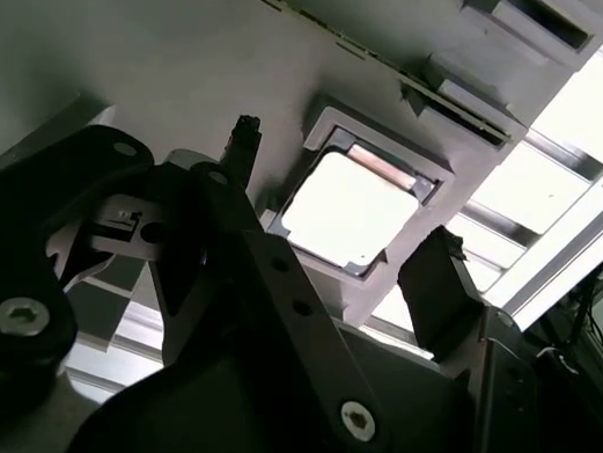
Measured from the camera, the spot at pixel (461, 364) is 0.103 metres away.
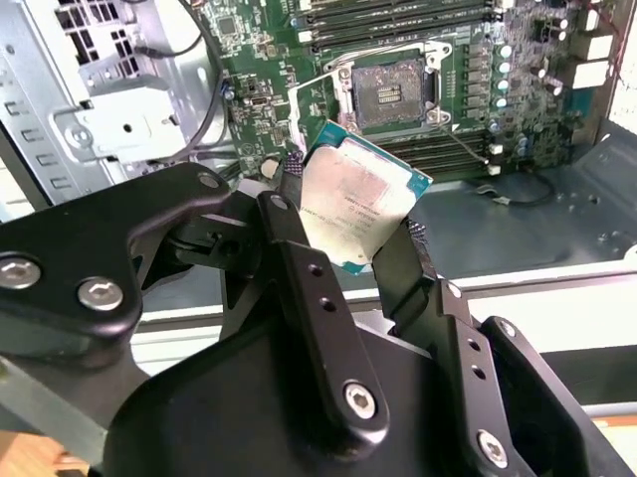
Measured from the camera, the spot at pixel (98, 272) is 0.066 metres away.
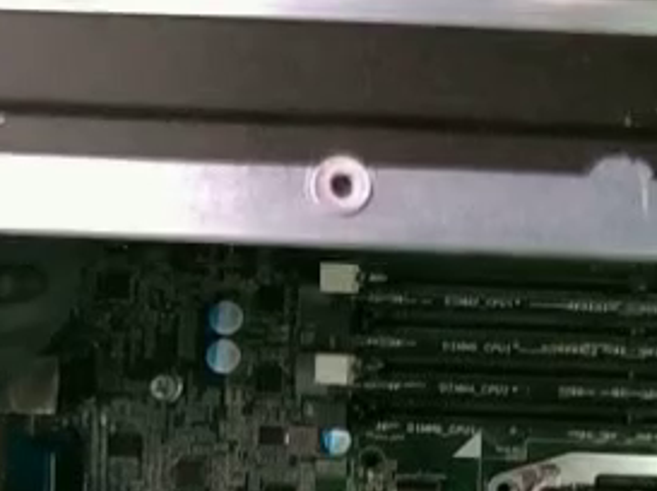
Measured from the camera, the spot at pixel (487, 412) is 0.222 metres away.
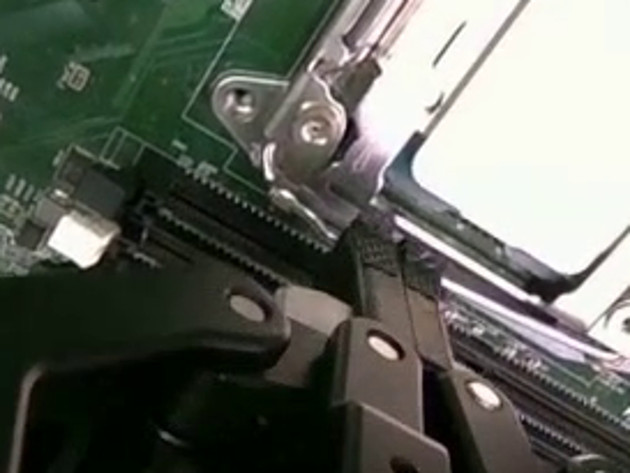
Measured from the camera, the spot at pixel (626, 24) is 0.145 metres away.
